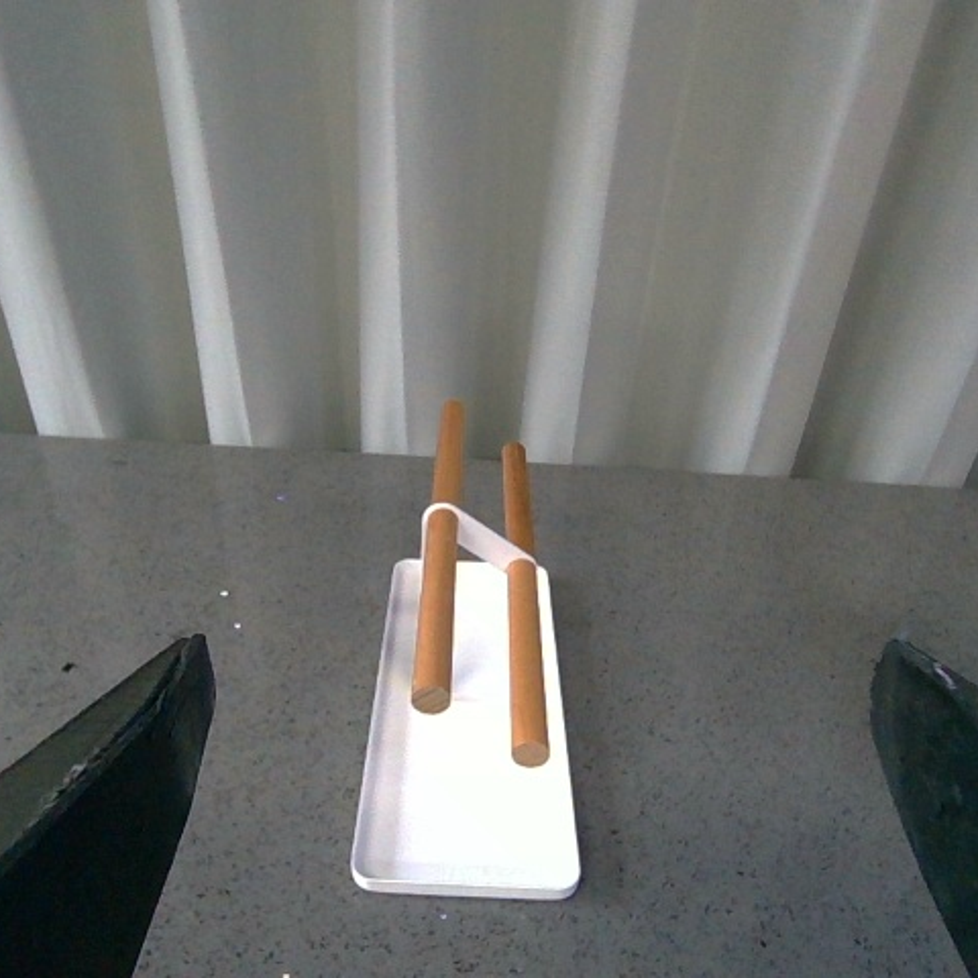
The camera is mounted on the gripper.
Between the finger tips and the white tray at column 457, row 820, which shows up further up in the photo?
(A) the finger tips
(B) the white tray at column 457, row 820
A

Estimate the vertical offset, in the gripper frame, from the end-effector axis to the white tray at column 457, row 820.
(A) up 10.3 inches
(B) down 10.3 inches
B

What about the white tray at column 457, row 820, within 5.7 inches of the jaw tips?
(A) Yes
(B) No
B

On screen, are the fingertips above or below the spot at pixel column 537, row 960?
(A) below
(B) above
B

